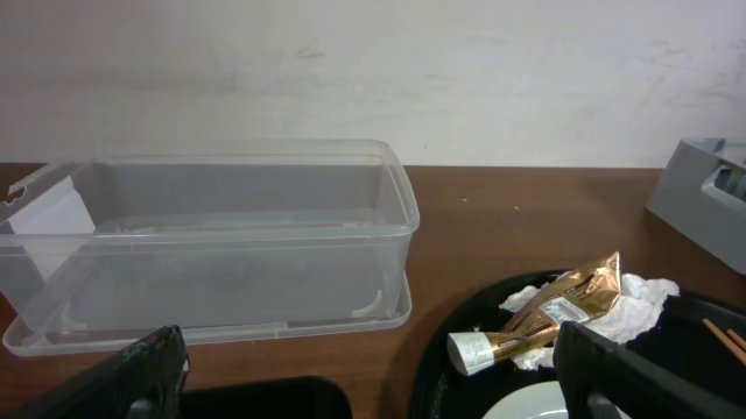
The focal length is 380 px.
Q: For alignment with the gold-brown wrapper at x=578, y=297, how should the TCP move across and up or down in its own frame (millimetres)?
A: right 166; down 124
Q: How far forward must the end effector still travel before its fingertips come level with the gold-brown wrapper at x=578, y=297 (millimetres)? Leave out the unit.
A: 170
